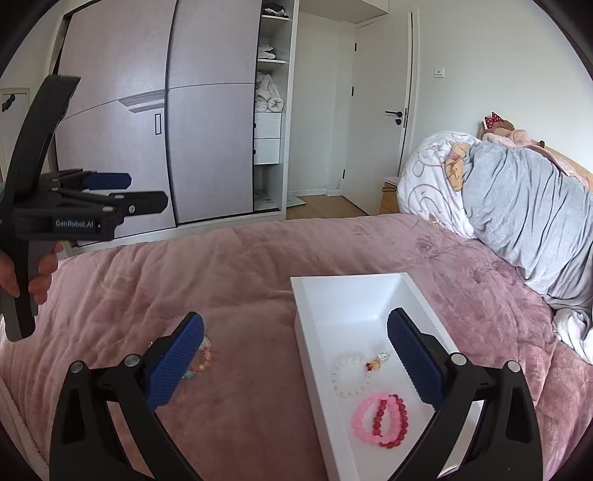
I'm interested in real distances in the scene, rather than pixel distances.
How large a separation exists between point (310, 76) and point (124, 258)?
2.257 meters

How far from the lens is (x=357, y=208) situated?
2.309m

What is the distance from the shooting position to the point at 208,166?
4.647 feet

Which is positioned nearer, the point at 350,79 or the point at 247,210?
the point at 247,210

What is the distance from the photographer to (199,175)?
142.4 cm

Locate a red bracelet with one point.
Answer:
(389, 422)

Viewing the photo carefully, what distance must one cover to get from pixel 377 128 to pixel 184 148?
1608 millimetres

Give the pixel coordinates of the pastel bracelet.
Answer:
(204, 364)

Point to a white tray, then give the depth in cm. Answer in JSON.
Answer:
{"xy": [315, 333], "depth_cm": 22.0}

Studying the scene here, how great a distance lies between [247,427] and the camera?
0.647ft

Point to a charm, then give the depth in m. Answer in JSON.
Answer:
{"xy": [350, 376], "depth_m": 0.272}

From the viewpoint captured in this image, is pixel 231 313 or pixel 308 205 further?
pixel 308 205

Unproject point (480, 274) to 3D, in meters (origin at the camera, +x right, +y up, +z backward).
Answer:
(0.523, -0.082, -0.486)

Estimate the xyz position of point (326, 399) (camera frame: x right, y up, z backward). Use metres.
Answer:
(0.025, -0.131, -0.160)

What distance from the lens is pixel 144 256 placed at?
16.15 inches

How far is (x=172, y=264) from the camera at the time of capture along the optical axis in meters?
0.403

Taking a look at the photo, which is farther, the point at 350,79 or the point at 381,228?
the point at 350,79

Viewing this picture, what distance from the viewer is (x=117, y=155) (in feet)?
3.479

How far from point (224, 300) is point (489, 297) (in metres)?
0.613

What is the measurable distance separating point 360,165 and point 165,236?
1.900 meters

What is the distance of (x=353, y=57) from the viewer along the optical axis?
1725 mm

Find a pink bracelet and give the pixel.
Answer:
(365, 414)
